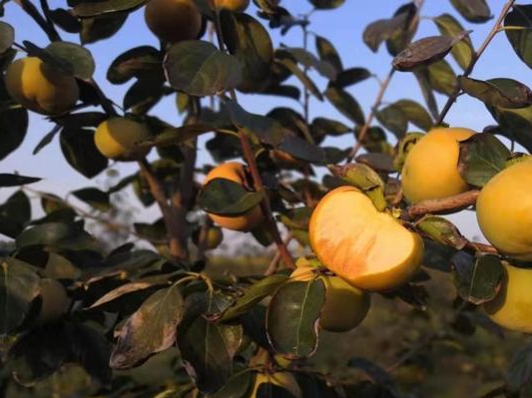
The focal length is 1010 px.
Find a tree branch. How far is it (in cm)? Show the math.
Pixel: (441, 204)
Edge pixels: (402, 215), (477, 197)
Span in the image = sqrt((477 - 402)^2 + (215 - 197)^2) = 77 px
True span: about 5.0 cm
Depth = focal length * true span / span in the image = 1010 * 5.0 / 77 = 65.6 cm
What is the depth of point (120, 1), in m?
0.728
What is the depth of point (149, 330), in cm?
66.0
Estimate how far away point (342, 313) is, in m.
0.710
